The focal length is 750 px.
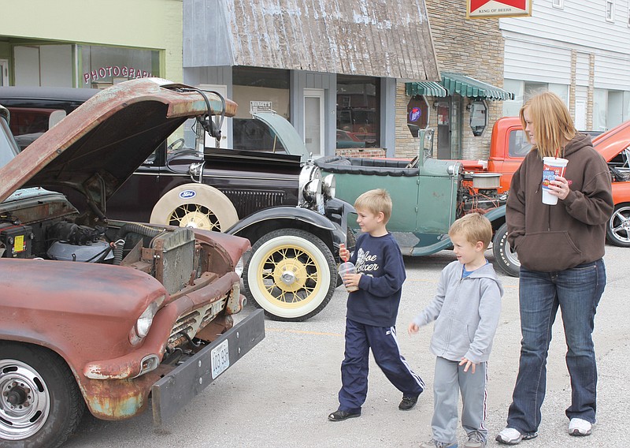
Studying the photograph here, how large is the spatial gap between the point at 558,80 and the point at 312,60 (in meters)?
12.6

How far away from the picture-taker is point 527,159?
404 cm

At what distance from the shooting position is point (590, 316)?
396cm

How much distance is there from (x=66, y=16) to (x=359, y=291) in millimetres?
9093

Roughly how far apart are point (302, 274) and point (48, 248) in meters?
2.57

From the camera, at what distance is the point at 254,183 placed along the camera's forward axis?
7320 millimetres

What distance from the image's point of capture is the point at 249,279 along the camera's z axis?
6.77 metres

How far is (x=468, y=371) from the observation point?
380cm

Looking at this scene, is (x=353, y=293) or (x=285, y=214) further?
(x=285, y=214)

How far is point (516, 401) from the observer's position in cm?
411

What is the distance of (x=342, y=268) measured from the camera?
14.2 ft

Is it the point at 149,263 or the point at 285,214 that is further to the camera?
the point at 285,214

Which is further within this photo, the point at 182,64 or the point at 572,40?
the point at 572,40

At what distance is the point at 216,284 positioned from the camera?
4.52 m

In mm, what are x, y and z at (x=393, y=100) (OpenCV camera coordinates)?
(1831, -2879, 17625)

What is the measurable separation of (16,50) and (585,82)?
19136mm

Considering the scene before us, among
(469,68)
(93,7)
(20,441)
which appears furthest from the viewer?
(469,68)

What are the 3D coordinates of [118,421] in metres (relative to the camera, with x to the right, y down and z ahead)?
(-1.15, 1.15, 4.41)

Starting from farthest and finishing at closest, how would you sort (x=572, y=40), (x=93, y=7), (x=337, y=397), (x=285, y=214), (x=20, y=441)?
(x=572, y=40) > (x=93, y=7) > (x=285, y=214) > (x=337, y=397) > (x=20, y=441)

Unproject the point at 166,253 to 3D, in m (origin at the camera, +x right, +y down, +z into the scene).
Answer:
(-0.84, 0.17, 4.27)

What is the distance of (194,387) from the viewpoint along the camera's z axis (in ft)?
12.6

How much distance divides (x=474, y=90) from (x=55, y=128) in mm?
15693

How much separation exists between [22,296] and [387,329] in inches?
77.6
